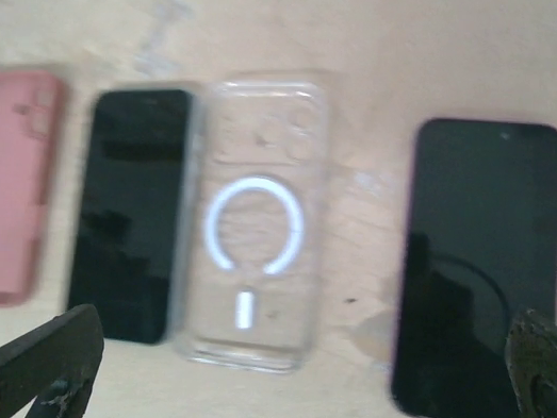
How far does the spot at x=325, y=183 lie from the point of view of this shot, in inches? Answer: 9.0 in.
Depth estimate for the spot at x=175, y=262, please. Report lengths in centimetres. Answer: 23.7 cm.
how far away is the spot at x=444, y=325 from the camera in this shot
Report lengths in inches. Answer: 7.8 in.
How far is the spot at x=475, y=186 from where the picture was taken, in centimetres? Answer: 20.2 cm.
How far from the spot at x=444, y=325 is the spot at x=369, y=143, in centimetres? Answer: 10.0 cm.
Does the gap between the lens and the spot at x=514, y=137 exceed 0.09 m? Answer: Yes.
